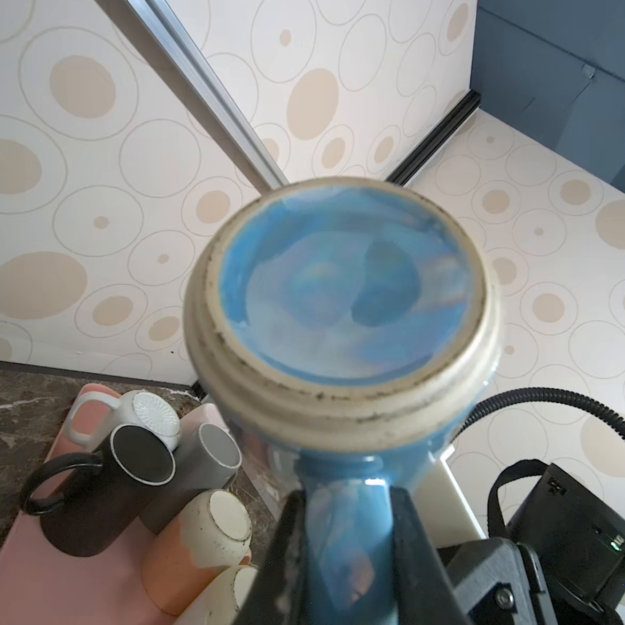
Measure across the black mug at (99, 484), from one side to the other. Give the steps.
Actual size ≈ 9.5 cm
Edge pixels: (68, 454), (134, 519)
Size in the image = √((134 − 68)² + (519 − 454)²) = 93 px
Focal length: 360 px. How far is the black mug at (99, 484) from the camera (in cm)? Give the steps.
Depth = focal length × actual size ÷ size in the image = 360 × 9.5 ÷ 93 = 36.8 cm
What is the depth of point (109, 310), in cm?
56.8
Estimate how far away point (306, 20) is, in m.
0.484
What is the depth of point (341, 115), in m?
0.640
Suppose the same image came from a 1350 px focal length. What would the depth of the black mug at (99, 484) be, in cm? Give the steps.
Depth = focal length × actual size ÷ size in the image = 1350 × 9.5 ÷ 93 = 137.9 cm
